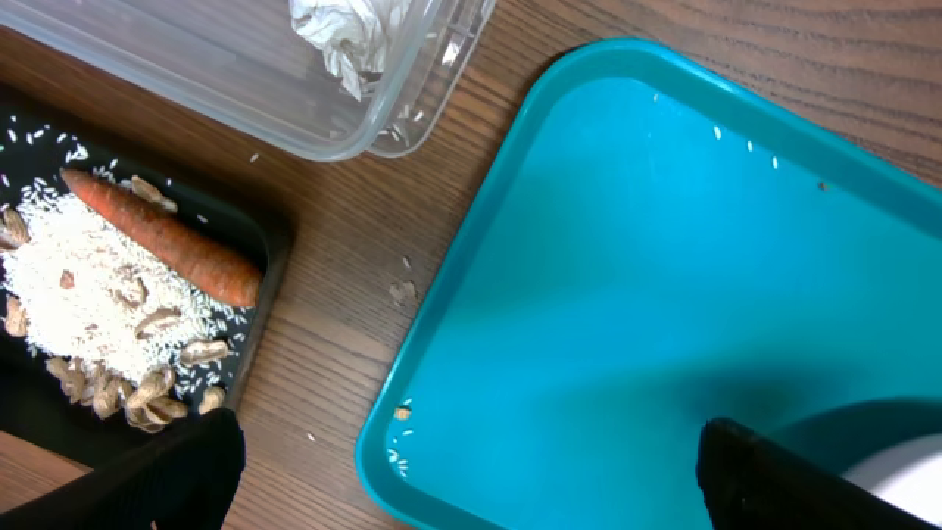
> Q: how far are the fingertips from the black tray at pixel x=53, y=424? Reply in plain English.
From the fingertips, the distance to the black tray at pixel x=53, y=424 comes to 35.0 cm.
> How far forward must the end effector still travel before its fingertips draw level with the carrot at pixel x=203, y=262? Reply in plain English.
Counting only the direction the gripper points, the carrot at pixel x=203, y=262 is ahead of the jaw tips by 15.5 cm.
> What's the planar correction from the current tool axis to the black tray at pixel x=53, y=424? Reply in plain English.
The in-plane displacement from the gripper axis to the black tray at pixel x=53, y=424 amounts to 27.1 cm to the left and 15.4 cm down.
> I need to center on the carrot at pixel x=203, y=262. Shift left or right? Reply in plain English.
For alignment with the carrot at pixel x=203, y=262, the direction of travel is left.
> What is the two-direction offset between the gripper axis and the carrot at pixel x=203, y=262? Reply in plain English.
Aligning the claw with the carrot at pixel x=203, y=262 in the end effector's frame takes 14.2 cm to the left and 3.6 cm down.
